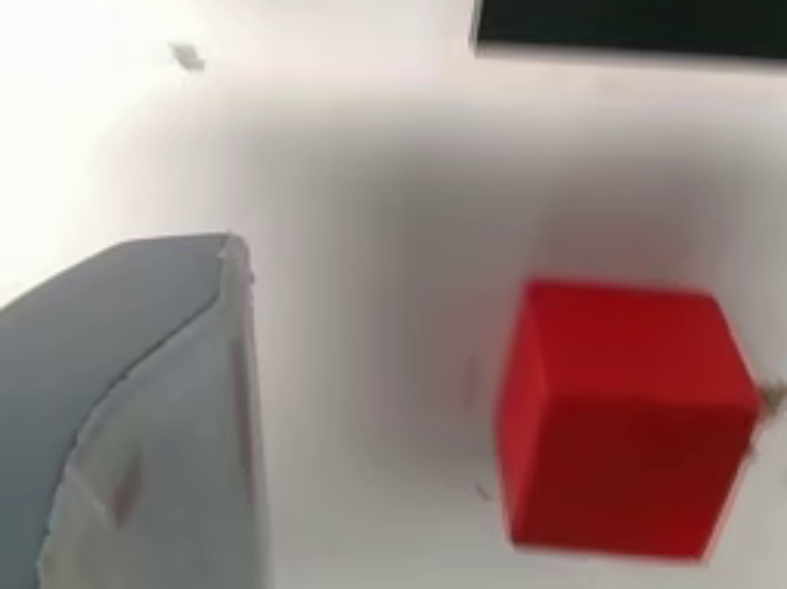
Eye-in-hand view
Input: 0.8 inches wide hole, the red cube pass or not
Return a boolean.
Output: false
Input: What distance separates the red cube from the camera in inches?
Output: 8.7 inches
